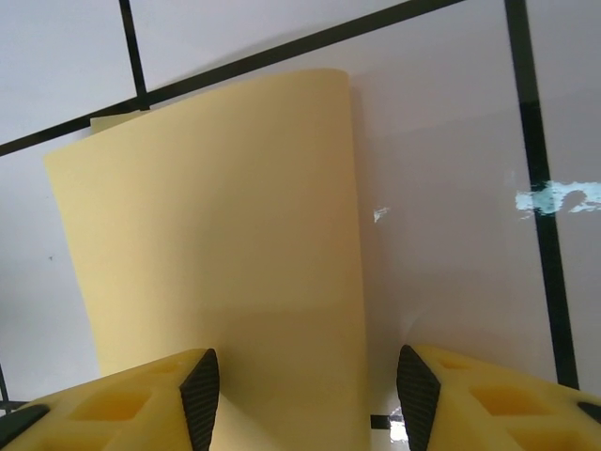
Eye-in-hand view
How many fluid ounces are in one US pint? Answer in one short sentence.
One US pint is 16 US fluid ounces.

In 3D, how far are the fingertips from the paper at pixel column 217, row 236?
Roughly 42mm.

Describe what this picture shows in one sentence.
A folded piece of yellowish paper or card lies on pale tiles with dark lines between them, with a gripper's two yellow and black fingers at the bottom of the view.

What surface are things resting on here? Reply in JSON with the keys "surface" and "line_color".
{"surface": "pale tiles", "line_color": "black"}

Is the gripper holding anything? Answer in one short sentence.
No, its fingers are open with nothing held between them.

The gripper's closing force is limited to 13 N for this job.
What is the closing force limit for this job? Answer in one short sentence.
The closing force is limited to 13 N.

